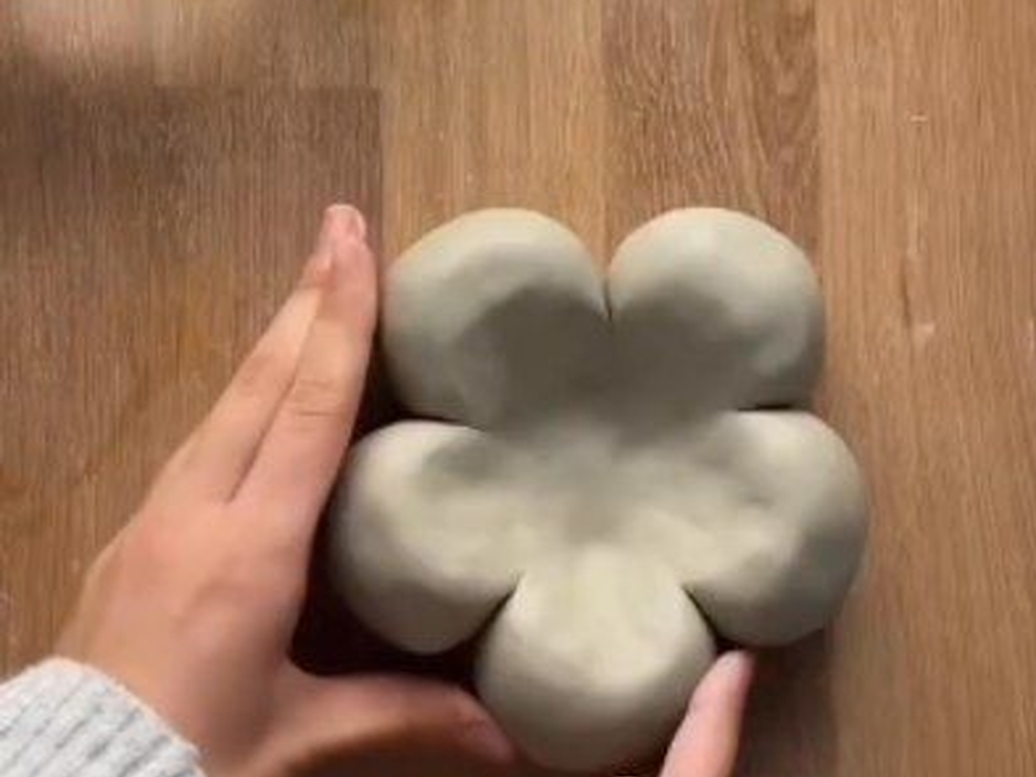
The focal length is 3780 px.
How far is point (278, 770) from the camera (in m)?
1.046
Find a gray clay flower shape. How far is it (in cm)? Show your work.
Position in the image: (597, 467)
Endpoints: (518, 741), (686, 209)
Size in the image = √((686 - 518)² + (741 - 209)²) = 558 px
Actual size ≈ 15.5 cm
Depth = focal length × actual size / size in the image = 3780 × 15.5 / 558 = 105.0 cm
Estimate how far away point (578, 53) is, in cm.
109.6
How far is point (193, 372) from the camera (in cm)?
107.8
